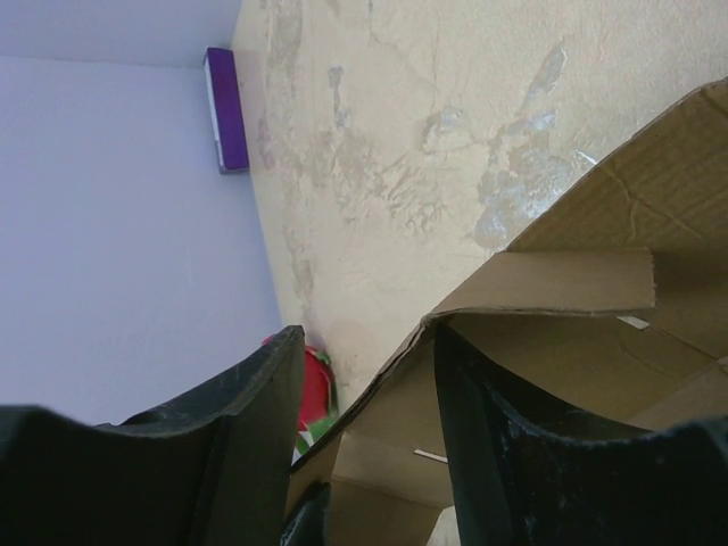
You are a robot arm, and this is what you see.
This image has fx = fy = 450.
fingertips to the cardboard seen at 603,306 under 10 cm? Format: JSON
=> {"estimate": true}
